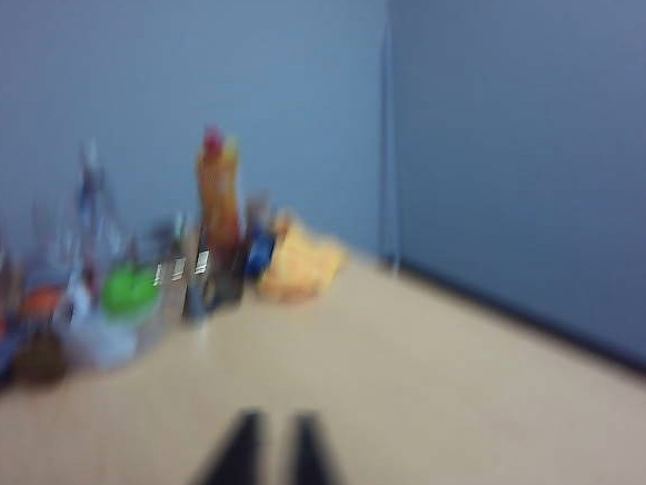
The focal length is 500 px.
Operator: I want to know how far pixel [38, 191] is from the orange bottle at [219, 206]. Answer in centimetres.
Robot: around 105.8cm
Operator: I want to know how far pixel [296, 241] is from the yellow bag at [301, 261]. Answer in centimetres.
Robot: around 4.3cm
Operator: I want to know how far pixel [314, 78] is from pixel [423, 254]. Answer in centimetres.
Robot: around 102.8cm
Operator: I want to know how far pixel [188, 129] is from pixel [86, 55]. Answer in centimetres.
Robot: around 41.7cm
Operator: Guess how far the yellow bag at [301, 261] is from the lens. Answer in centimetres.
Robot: around 93.7cm
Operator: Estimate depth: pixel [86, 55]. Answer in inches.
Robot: around 65.0in
